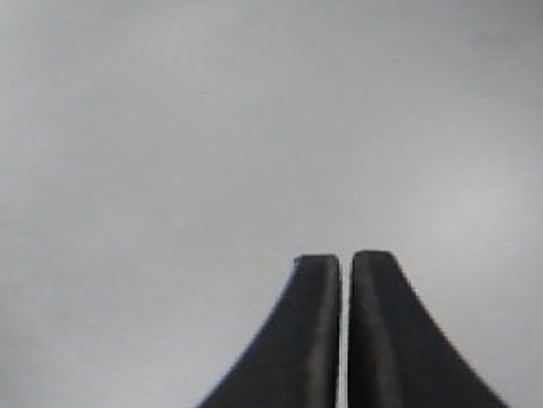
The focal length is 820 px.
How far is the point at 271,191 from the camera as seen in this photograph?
146.3 centimetres

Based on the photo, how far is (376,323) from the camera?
0.317ft

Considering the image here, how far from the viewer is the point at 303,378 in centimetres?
8.5

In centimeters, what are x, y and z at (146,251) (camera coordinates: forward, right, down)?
(138.5, -20.2, 7.5)

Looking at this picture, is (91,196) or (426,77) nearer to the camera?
(91,196)

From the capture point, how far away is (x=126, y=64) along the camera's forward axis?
1.708m

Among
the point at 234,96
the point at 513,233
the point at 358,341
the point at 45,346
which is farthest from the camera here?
the point at 234,96

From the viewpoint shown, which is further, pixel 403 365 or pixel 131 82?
pixel 131 82

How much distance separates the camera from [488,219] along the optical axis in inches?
55.17

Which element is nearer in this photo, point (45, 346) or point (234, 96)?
point (45, 346)

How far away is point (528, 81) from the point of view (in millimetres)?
1642

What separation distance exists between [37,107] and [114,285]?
0.467 meters

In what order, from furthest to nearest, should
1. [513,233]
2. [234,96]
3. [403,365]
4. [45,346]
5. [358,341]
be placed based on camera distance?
[234,96] → [513,233] → [45,346] → [358,341] → [403,365]

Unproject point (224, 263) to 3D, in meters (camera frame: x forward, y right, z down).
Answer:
(1.364, -0.074, 0.094)

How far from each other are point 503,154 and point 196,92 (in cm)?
61.1

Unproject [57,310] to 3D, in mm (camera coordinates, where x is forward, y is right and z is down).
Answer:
(1319, -322, 158)

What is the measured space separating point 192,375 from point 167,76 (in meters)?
0.681

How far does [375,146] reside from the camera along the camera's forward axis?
1.531m

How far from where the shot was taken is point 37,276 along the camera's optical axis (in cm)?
136.4

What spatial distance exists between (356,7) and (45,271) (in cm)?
89.9

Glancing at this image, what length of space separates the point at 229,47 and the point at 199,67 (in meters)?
0.090

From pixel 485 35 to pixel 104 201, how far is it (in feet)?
2.891

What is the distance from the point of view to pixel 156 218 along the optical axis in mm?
1433
